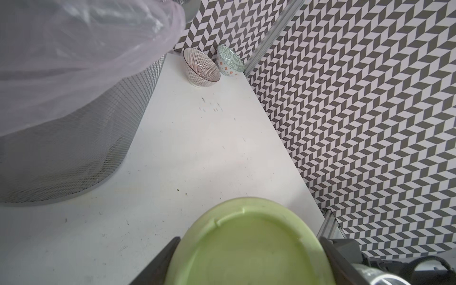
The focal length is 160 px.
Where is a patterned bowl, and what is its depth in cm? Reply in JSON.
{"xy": [205, 68], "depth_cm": 53.5}
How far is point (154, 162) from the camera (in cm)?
32.5
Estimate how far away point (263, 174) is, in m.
0.527
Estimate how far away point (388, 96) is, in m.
0.486
